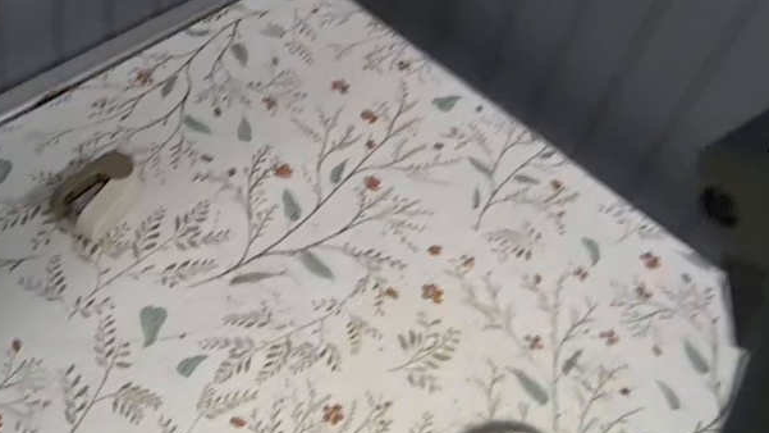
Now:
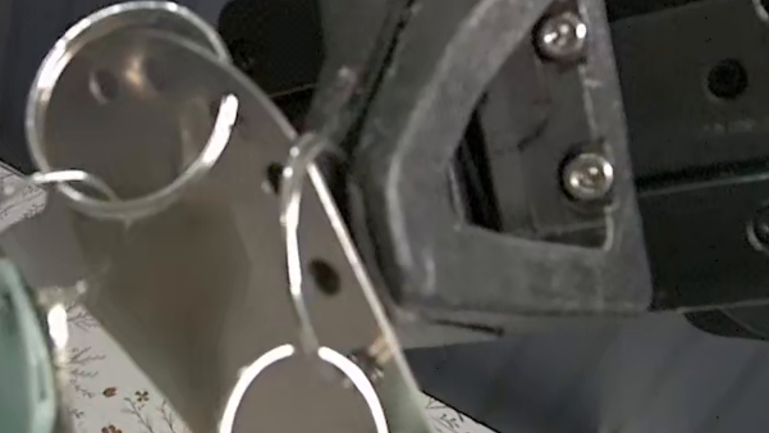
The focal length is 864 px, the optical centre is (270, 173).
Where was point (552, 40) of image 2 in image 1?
moved
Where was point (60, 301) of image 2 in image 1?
moved
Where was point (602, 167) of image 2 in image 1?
moved
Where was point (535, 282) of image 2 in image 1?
moved
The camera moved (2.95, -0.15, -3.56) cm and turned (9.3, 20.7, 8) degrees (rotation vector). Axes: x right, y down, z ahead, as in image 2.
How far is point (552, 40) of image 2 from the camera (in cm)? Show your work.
In image 1: it moved, so can't triangulate
Depth by eye ≈ 13.5 cm
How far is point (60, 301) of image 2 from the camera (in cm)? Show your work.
In image 1: it moved, so can't triangulate
Depth by eye ≈ 8.7 cm
